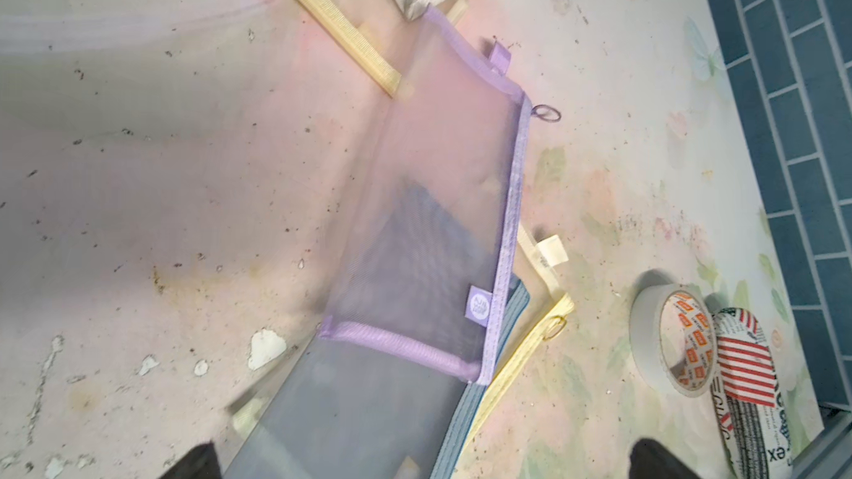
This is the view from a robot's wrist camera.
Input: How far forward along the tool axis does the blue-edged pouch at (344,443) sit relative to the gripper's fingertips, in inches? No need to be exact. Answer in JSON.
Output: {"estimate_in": 4}
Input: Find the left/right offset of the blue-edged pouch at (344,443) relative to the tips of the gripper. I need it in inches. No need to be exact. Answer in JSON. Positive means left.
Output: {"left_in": 2}
